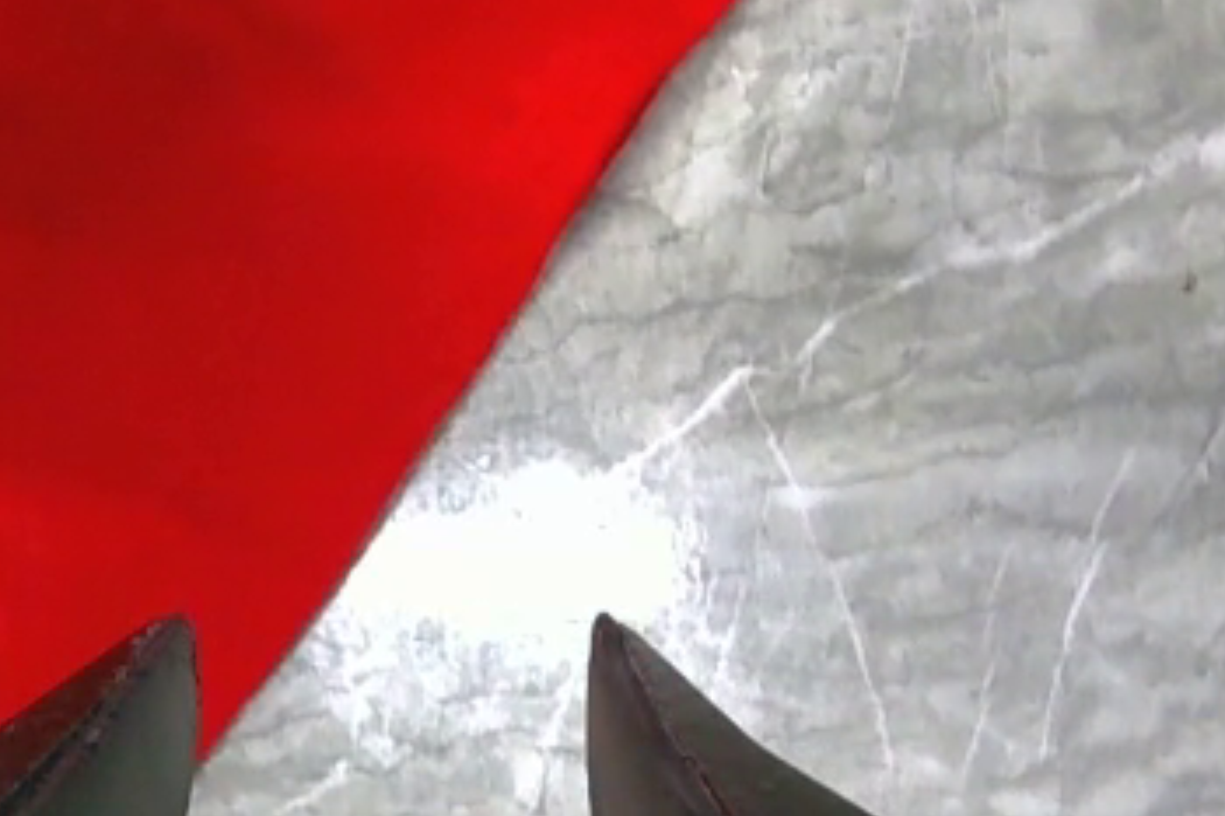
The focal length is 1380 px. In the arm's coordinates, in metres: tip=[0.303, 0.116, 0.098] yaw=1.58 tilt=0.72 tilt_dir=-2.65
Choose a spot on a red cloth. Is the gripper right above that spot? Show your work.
Red cloth: at (190, 19)
Spot straight below the gripper: (609, 478)
Gap right in the picture ≈ -0.073 m
Gap up in the picture ≈ 0.074 m
Picture right, in the arm's axes = (cos(yaw), sin(yaw)) = (cos(1.58), sin(1.58)) = (-0.009, 1.000)
Picture up, in the arm's axes = (-sin(yaw), cos(yaw)) = (-1.000, -0.009)
Move = gap right * picture right + gap up * picture up = -0.073 * (-0.009, 1.000) + 0.074 * (-1.000, -0.009) = (-0.073, -0.074) m
Target = tip + move = (0.303, 0.116) + (-0.073, -0.074) = (0.230, 0.042) m
Length of the move = sqrt((-0.073)^2 + (-0.074)^2) = 0.104 m
Lined up (within 0.02 m)? 0.104 >= 0.02, so no
